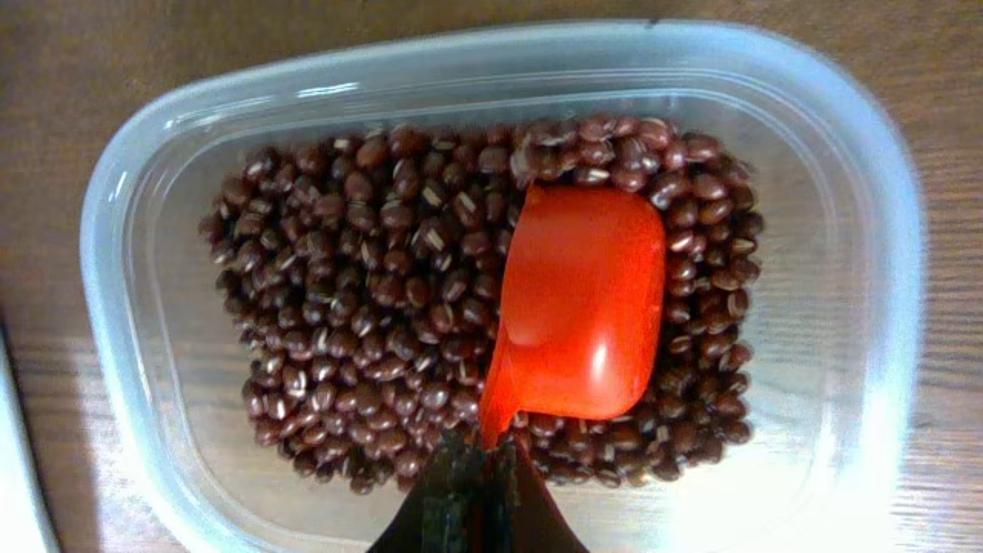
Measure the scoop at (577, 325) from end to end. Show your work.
Actual size ~ 5.0 cm
Opposite edges: (561, 414), (602, 189)
Size in the image = sqrt((602 - 561)**2 + (414 - 189)**2) = 229 px
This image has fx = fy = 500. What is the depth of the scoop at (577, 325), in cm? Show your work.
Distance = focal length * actual size / size in the image = 500 * 5.0 / 229 = 10.9 cm
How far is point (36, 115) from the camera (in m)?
0.188
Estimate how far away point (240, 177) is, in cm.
12.0
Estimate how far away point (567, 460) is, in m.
0.122
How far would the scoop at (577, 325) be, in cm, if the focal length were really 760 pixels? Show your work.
Distance = focal length * actual size / size in the image = 760 * 5.0 / 229 = 16.6 cm
